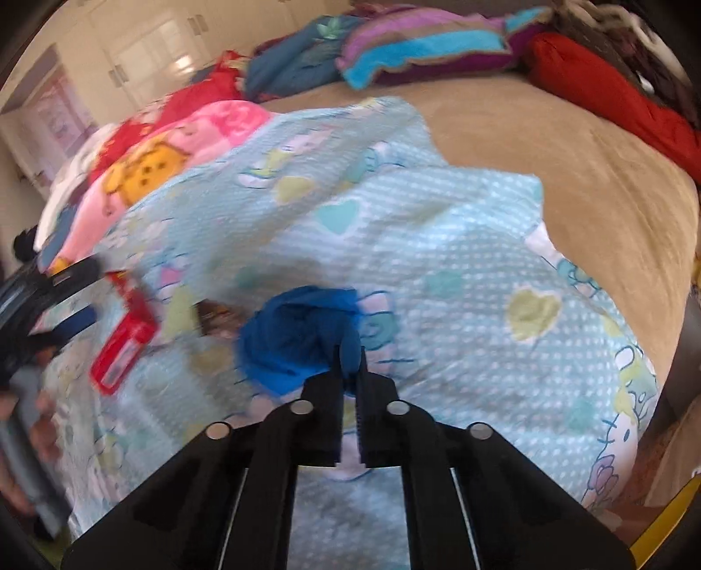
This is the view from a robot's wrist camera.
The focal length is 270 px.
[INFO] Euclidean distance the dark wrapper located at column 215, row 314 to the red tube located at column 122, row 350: 0.111 m
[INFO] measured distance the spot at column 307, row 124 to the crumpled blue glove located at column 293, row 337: 0.313 m
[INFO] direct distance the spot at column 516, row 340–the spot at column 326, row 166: 0.208 m
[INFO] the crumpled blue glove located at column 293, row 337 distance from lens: 0.124 m
